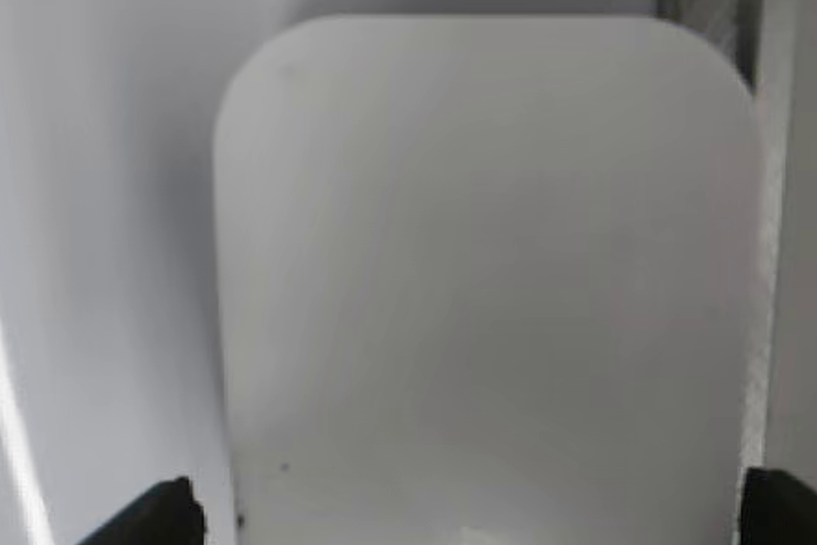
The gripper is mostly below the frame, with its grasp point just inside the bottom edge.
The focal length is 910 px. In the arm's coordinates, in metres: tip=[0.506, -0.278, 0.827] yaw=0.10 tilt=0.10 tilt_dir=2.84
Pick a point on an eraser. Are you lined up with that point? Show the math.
Eraser: pixel (482, 416)
Spot straight below the gripper: (466, 535)
Gap right in the picture: about 0.002 m
Gap up in the picture: about 0.018 m
Picture right, in the arm's axes = (cos(yaw), sin(yaw)) = (cos(0.10), sin(0.10)) = (0.995, 0.100)
Picture up, in the arm's axes = (-sin(yaw), cos(yaw)) = (-0.100, 0.995)
Move = gap right * picture right + gap up * picture up = 0.002 * (0.995, 0.100) + 0.018 * (-0.100, 0.995) = (0.000, 0.018) m
Target = tip + move = (0.506, -0.278) + (0.000, 0.018) = (0.506, -0.260) m
Length of the move = sqrt(0.000^2 + 0.018^2) = 0.018 m
Lined up (within 0.02 m)? 0.018 < 0.02, so yes
